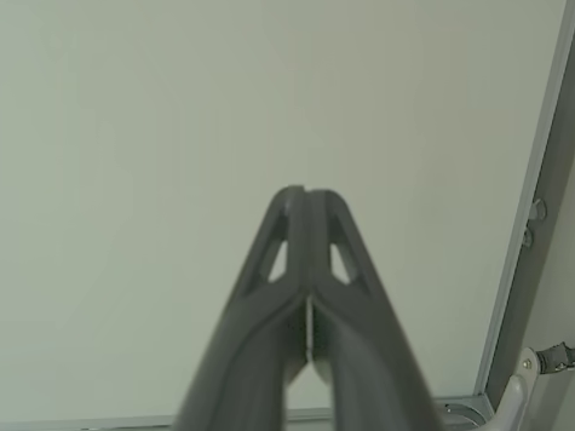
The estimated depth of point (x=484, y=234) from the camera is 902mm.
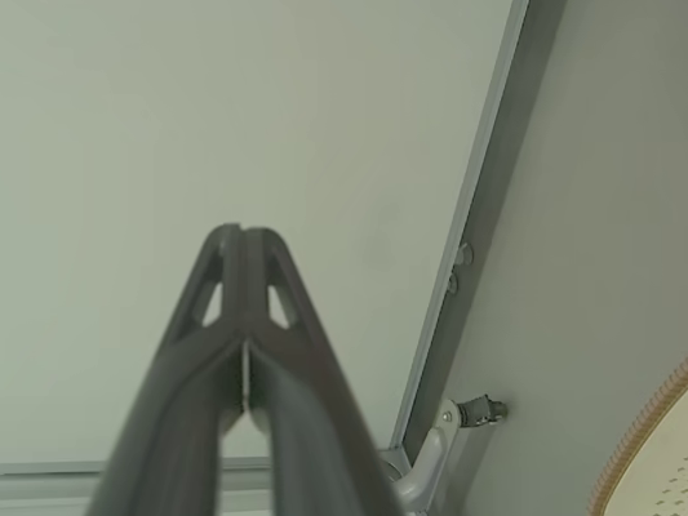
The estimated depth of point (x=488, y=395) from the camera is 909mm.
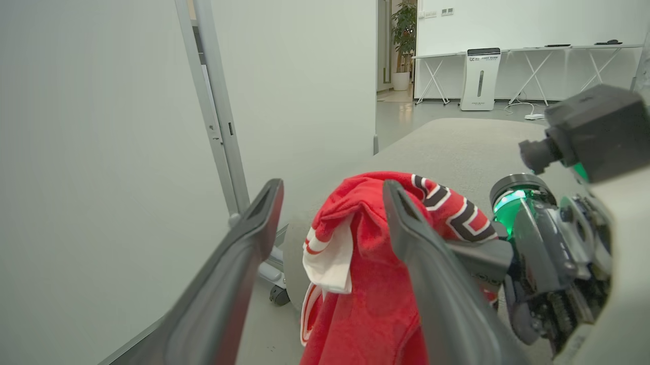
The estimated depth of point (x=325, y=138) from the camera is 1068mm.
